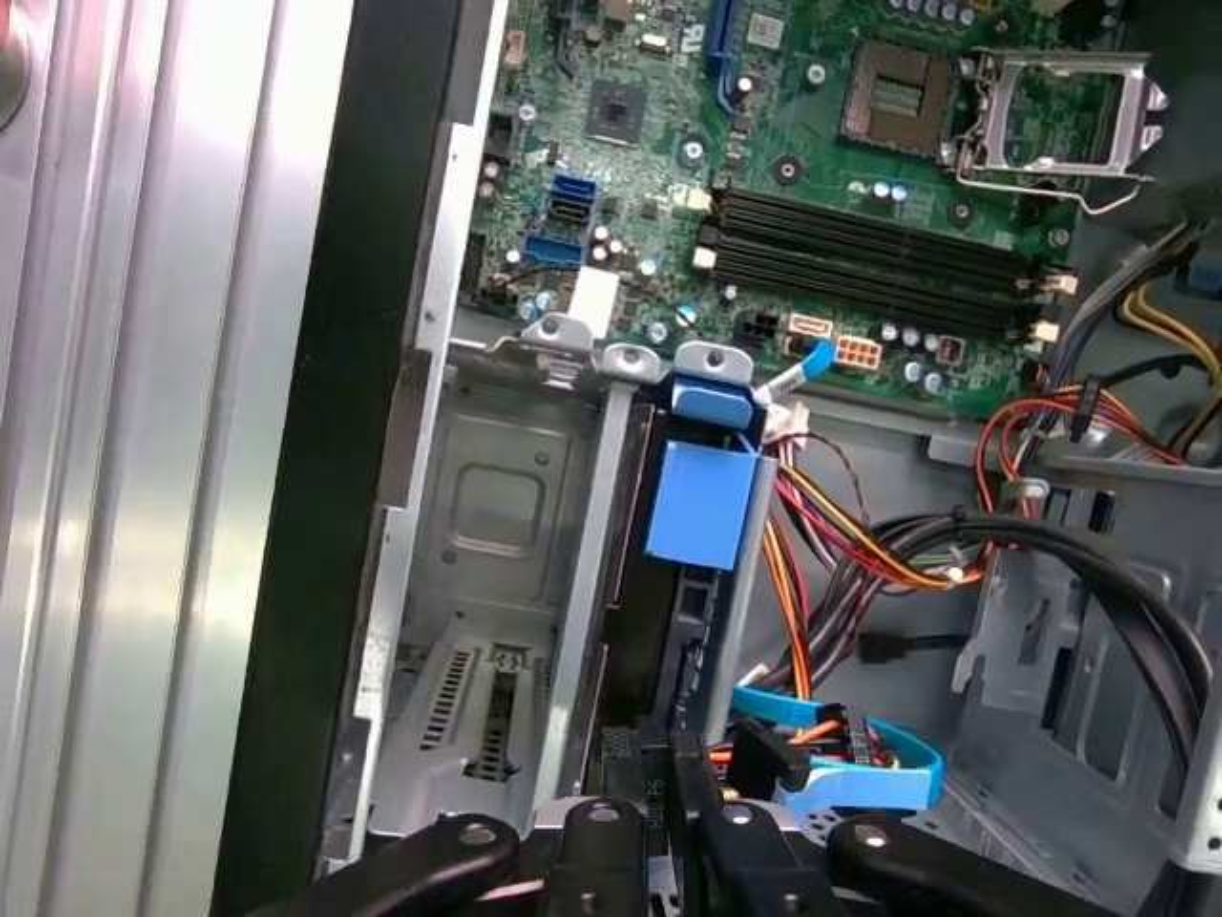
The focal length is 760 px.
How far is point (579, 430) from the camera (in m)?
0.315
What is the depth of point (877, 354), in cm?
29.8
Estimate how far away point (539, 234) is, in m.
0.294
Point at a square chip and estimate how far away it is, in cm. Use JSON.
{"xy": [902, 86], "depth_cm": 30.0}
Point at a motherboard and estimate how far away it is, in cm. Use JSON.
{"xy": [715, 170], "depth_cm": 29.5}
